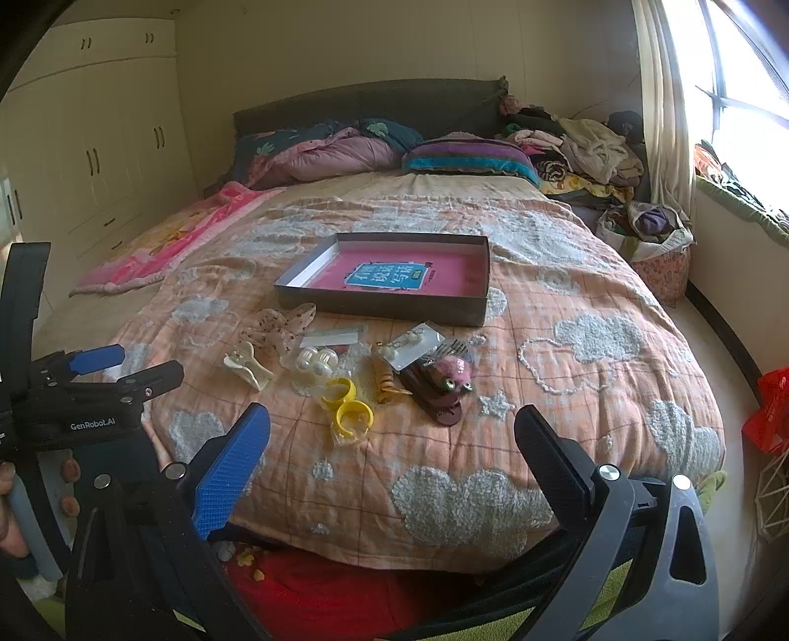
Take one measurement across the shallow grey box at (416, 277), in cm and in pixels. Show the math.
Physical size ≈ 32.1 cm
Endpoints: (288, 269), (489, 282)
Apparent size = √((489 − 288)² + (282 − 269)²) = 201 px
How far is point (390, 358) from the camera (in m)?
0.32
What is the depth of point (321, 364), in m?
0.32
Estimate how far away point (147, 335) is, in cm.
41.6
